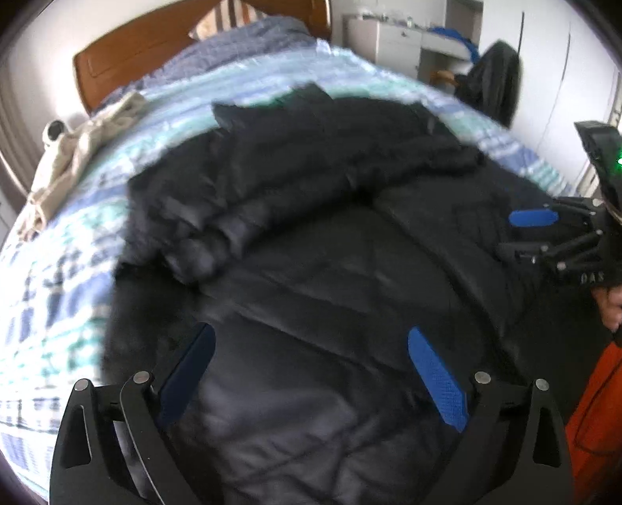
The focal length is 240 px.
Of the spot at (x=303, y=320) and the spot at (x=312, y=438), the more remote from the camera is the spot at (x=303, y=320).
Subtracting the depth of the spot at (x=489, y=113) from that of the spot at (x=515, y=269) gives -94.9 cm.
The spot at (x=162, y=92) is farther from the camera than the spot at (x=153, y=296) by 57.3 cm.
